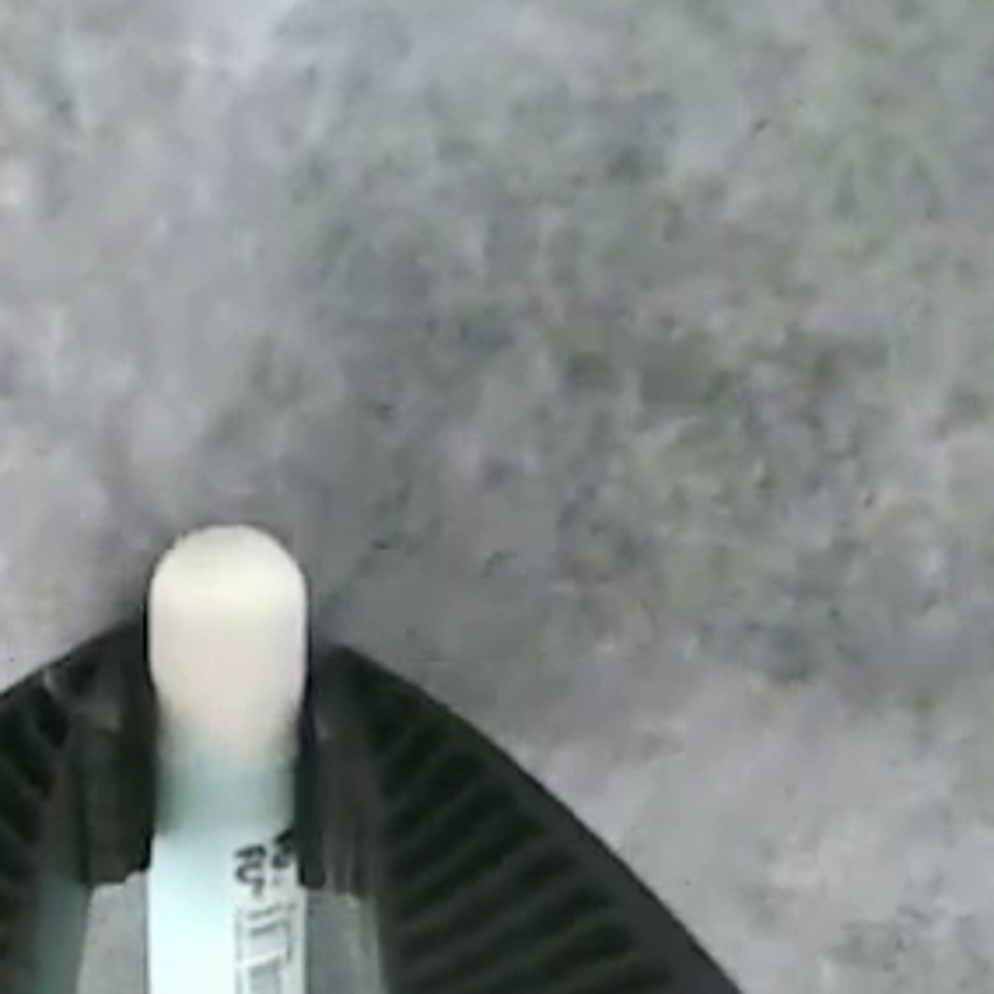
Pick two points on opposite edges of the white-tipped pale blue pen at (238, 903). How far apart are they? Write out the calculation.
Real size ≈ 1.2 cm
Endpoints: (148, 903), (302, 903)
Apparent size = 302 - 148 = 154 px
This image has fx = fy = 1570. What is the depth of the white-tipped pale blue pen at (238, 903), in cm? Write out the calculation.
Depth = focal length × real size / apparent size = 1570 × 1.2 / 154 = 12.2 cm
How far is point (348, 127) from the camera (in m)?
0.109
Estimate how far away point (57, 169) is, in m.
0.109
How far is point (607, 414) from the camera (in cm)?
11.5
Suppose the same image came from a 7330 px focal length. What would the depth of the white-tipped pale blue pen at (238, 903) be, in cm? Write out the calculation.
Depth = focal length × real size / apparent size = 7330 × 1.2 / 154 = 57.1 cm
